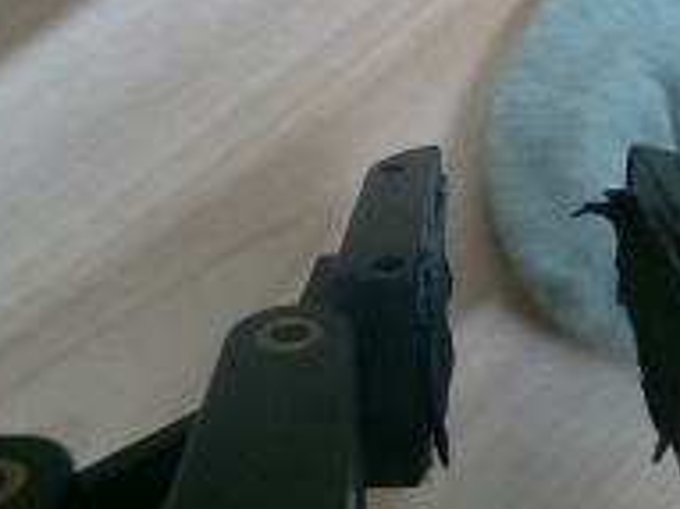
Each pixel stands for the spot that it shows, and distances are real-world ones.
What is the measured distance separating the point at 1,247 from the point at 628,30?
105 mm

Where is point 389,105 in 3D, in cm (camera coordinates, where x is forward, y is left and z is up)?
(12.9, -0.9, 2.5)

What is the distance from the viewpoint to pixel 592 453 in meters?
0.133

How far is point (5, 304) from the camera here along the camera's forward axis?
0.123 meters

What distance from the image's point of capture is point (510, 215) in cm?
12.6

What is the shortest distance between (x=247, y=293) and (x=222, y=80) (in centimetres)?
3.4

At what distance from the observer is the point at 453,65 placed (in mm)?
130

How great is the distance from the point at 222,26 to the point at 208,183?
0.082 ft

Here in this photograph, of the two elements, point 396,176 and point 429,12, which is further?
point 429,12

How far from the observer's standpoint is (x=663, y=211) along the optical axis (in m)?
0.089

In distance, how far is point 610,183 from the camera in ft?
0.404

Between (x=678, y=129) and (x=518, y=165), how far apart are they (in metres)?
0.031

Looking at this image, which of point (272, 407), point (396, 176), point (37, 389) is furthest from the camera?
point (37, 389)

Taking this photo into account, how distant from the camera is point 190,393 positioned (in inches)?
4.94

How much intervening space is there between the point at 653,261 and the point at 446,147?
4.8cm

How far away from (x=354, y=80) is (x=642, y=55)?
0.050 metres

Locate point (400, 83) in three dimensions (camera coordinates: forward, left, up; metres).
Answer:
(0.129, -0.010, 0.029)

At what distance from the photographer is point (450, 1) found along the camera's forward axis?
5.11 inches

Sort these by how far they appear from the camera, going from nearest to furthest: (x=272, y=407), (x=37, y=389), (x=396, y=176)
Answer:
1. (x=272, y=407)
2. (x=396, y=176)
3. (x=37, y=389)

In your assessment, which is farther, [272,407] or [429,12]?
[429,12]

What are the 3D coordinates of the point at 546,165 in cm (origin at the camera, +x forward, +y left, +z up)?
(12.7, -3.5, 1.5)

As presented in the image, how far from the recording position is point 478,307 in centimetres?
13.0
